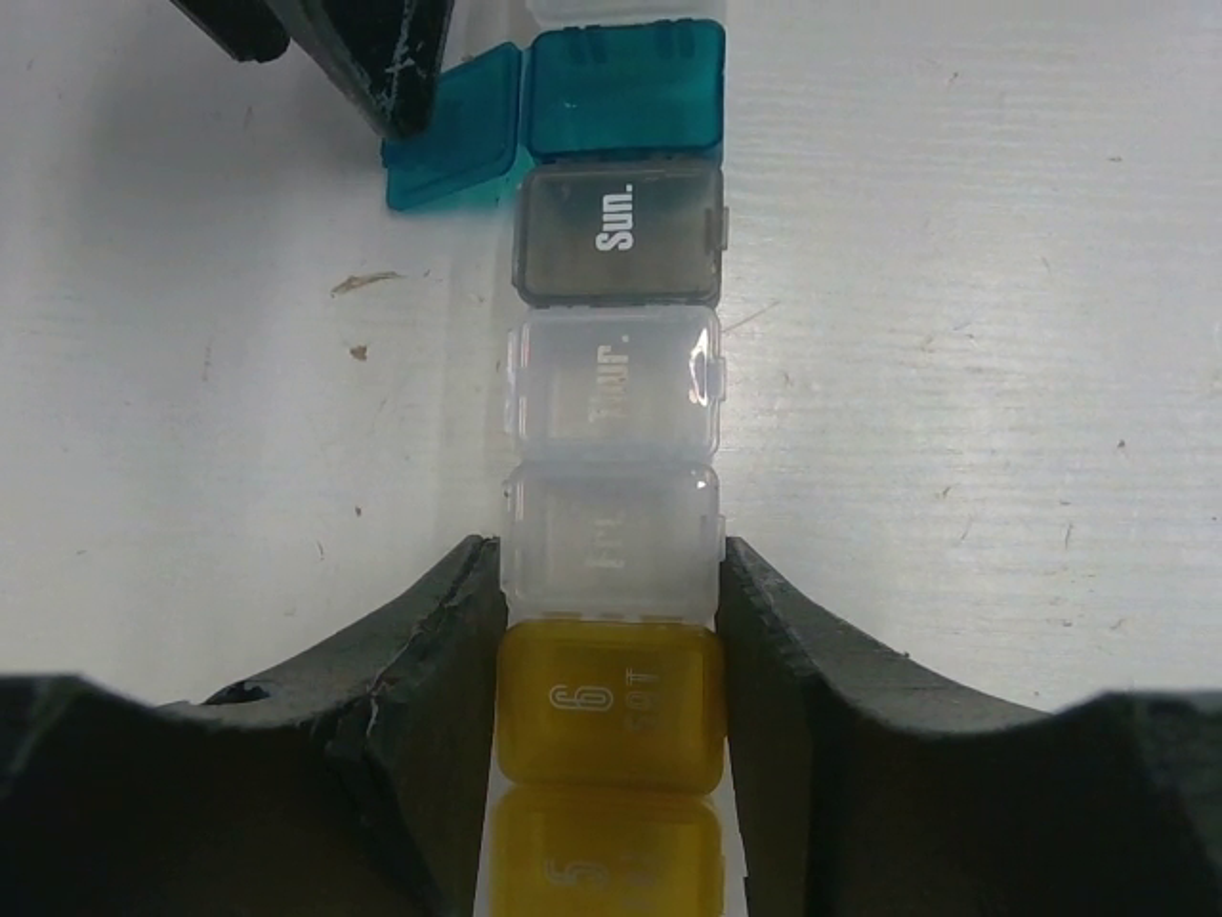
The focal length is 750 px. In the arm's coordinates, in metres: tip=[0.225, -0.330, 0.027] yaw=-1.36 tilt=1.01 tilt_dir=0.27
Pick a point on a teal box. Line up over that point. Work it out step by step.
Teal box: at (627, 86)
Where the gripper would land: (612, 556)
Gap right in the picture ~ 0.005 m
Gap up in the picture ~ 0.088 m
Picture right, in the arm's axes = (cos(yaw), sin(yaw)) = (cos(-1.36), sin(-1.36)) = (0.209, -0.978)
Picture up, in the arm's axes = (-sin(yaw), cos(yaw)) = (0.978, 0.209)
Move = gap right * picture right + gap up * picture up = 0.005 * (0.209, -0.978) + 0.088 * (0.978, 0.209) = (0.087, 0.014) m
Target = tip + move = (0.225, -0.330) + (0.087, 0.014) = (0.312, -0.316) m
Distance to move = sqrt(0.087**2 + 0.014**2) = 0.088 m
Already lined up (within 0.02 m)? 0.088 >= 0.02, so no
